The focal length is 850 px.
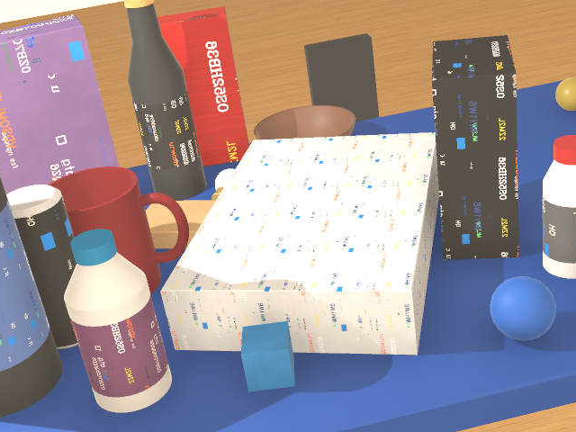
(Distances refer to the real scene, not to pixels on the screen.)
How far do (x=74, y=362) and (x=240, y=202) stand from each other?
0.21m

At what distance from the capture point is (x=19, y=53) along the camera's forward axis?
841 mm

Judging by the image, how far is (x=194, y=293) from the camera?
2.184 feet

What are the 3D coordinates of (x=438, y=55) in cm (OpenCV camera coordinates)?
(13.0, -13.9, 73.4)

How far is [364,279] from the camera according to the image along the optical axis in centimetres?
64.3

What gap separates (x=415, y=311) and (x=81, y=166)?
1.423ft

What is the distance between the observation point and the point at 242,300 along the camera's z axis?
25.92 inches

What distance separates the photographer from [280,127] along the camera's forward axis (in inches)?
40.91

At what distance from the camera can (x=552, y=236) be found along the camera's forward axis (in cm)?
70.2

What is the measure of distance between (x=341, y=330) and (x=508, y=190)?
19.5 centimetres

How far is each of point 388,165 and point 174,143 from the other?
244 millimetres

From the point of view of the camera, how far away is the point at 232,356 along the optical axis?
680 mm

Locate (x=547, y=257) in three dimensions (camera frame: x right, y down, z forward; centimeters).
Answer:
(22.0, 3.5, 71.7)

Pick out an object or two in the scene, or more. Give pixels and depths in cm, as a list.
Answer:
- ball (571,94): 99.2 cm
- box (209,82): 97.5 cm
- cube (267,356): 62.4 cm

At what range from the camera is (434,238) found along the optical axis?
798 millimetres
